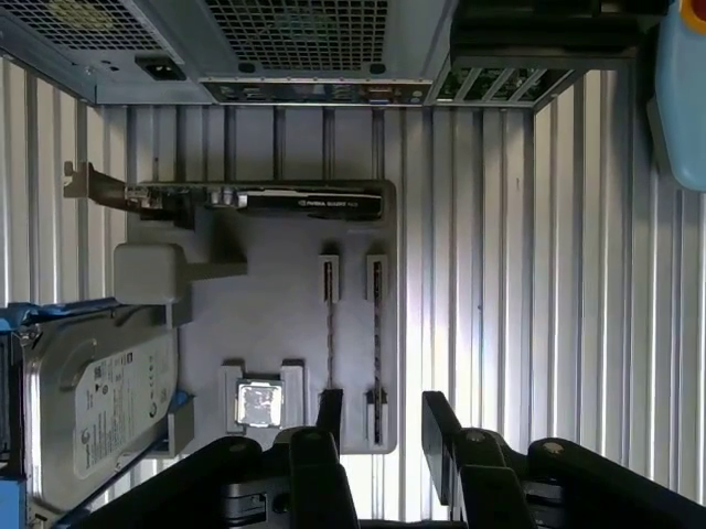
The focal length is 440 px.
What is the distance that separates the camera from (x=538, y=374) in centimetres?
34.9

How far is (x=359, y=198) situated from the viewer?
0.267 metres

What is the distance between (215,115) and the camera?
0.342 m

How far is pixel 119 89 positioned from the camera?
1.077 feet

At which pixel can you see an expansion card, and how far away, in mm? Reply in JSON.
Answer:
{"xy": [255, 200], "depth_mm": 265}

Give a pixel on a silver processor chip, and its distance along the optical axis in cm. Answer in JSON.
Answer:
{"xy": [259, 401], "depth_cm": 33.0}

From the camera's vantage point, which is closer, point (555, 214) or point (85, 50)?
point (85, 50)

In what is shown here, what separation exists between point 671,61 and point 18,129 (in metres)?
0.491

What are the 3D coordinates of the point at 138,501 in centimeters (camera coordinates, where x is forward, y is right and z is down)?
(8.4, -4.2, 4.6)

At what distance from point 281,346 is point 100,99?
0.238 m

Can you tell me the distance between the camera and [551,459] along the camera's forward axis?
4.20 inches

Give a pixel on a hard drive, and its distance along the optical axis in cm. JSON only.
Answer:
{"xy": [93, 414], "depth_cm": 23.5}

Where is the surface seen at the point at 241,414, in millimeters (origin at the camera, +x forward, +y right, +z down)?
(331, -86, 111)

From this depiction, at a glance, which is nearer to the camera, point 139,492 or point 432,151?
point 139,492

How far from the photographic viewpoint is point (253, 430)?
0.339 metres

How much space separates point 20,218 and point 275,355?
0.231 meters

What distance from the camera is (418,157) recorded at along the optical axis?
34.3 cm

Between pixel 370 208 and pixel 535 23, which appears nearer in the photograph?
pixel 535 23

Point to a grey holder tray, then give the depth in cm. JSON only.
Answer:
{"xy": [276, 299], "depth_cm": 33.8}

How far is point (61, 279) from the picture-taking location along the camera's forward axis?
0.344 meters

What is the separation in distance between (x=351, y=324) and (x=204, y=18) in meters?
0.221
